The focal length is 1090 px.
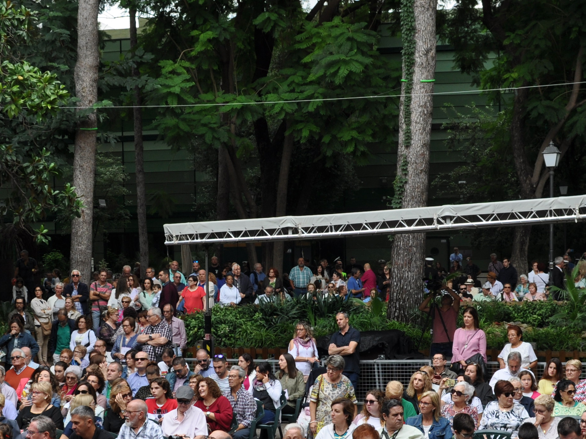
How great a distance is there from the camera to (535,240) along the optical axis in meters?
37.0

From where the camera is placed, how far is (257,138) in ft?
100

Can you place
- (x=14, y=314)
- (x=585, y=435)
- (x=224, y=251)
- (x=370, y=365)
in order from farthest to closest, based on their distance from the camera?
(x=224, y=251), (x=14, y=314), (x=370, y=365), (x=585, y=435)

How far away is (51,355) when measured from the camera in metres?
19.5

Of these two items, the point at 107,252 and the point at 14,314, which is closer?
the point at 14,314

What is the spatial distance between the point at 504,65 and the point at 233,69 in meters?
7.22

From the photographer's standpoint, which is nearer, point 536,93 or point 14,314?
point 14,314

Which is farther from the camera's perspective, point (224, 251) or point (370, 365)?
point (224, 251)

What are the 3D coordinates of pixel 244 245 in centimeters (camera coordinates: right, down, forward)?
(-164, 89, 3687)

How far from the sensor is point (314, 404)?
1153cm

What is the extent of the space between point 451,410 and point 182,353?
7976mm

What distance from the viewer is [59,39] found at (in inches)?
1105

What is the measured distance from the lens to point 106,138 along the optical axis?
108 ft

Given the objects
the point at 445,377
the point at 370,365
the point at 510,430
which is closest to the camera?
the point at 510,430

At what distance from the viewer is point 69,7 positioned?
94.3 feet

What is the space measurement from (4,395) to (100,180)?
23.3m

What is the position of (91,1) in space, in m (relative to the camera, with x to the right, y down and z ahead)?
(-4.52, -4.87, 24.99)

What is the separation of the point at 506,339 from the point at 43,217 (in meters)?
9.82

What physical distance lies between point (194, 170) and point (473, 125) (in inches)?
428

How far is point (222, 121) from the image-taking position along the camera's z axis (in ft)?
87.8

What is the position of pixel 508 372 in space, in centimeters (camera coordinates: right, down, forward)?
(245, 173, 1219)

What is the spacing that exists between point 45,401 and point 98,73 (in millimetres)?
17239

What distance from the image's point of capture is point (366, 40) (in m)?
25.4
